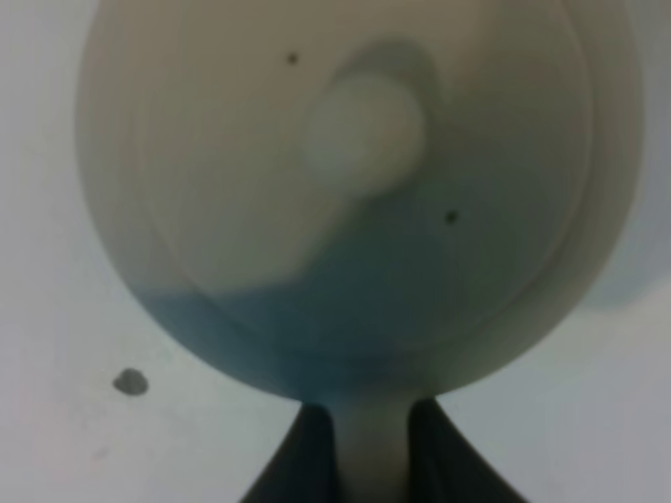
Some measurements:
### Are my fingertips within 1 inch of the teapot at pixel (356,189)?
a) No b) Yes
a)

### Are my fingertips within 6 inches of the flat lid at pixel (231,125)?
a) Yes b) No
a)

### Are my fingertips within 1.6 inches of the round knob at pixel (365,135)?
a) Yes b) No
b)

